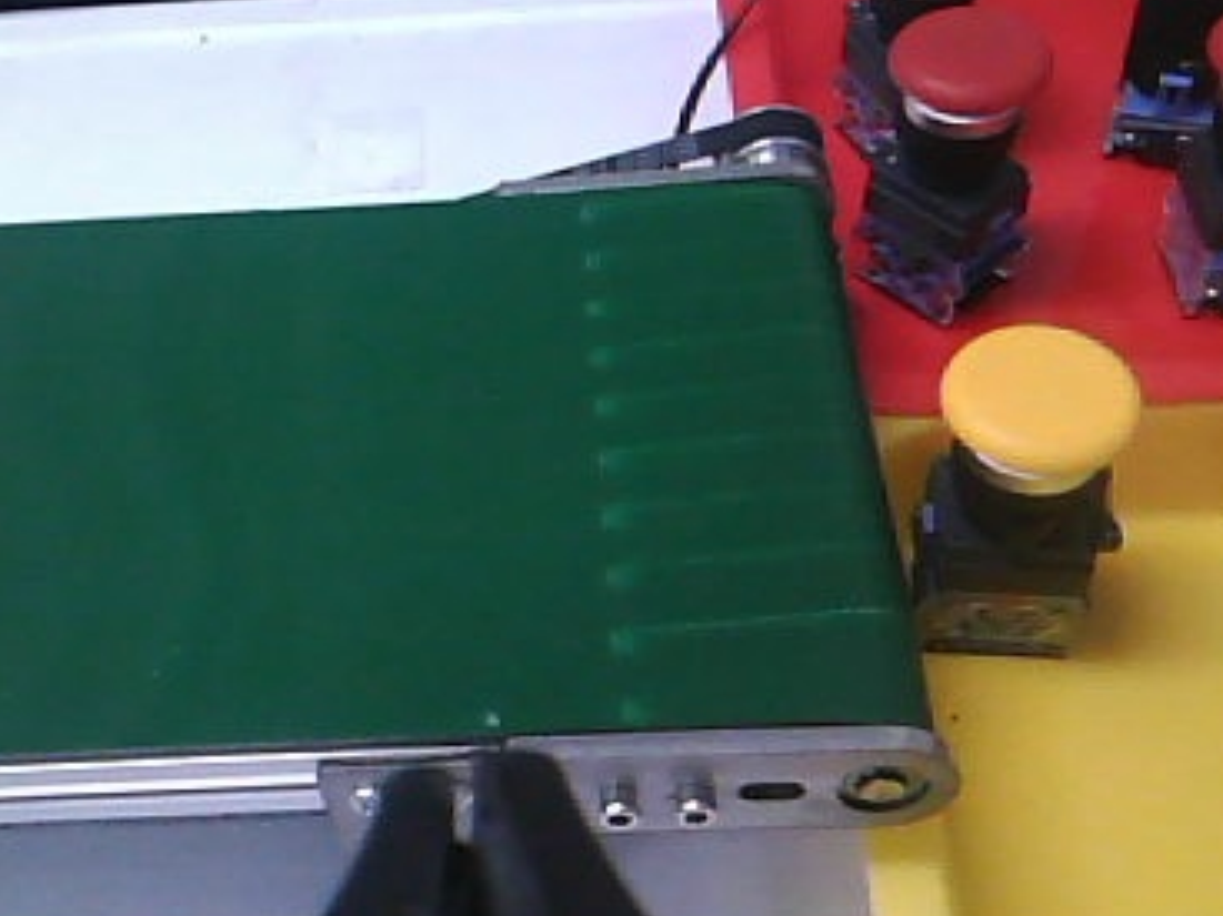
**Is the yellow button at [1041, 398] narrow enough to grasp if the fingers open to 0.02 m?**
no

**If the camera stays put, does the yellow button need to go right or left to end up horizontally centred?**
left

